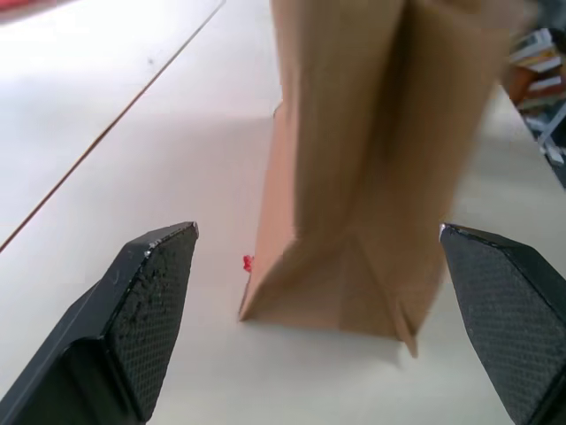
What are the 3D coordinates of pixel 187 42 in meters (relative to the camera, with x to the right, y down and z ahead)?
(-0.115, -0.209, 0.421)

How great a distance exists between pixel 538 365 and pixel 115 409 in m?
0.077

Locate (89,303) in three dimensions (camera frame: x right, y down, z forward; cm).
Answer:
(-3.4, 1.5, 6.1)

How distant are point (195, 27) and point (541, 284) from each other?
49.4cm

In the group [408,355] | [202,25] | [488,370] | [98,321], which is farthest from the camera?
[202,25]

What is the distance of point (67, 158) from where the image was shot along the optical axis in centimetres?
26.2

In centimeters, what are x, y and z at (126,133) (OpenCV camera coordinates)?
(-13.1, -6.9, 29.2)

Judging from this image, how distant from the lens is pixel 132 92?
13.15 inches

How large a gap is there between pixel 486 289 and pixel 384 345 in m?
0.113

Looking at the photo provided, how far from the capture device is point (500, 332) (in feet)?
0.241

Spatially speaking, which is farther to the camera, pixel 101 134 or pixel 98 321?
pixel 101 134

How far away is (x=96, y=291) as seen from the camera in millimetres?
63

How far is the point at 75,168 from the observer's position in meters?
0.255

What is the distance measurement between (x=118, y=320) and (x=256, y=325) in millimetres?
128

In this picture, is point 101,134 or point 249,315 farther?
point 101,134

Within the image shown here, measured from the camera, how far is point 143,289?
0.220 ft

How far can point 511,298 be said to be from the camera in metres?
0.070

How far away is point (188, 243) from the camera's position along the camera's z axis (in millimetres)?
94

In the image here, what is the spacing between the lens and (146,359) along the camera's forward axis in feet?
0.223

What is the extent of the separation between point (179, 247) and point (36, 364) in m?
0.038

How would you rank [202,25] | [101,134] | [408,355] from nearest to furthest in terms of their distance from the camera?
[408,355]
[101,134]
[202,25]

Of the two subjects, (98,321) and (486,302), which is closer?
(98,321)

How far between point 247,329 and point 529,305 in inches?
5.36
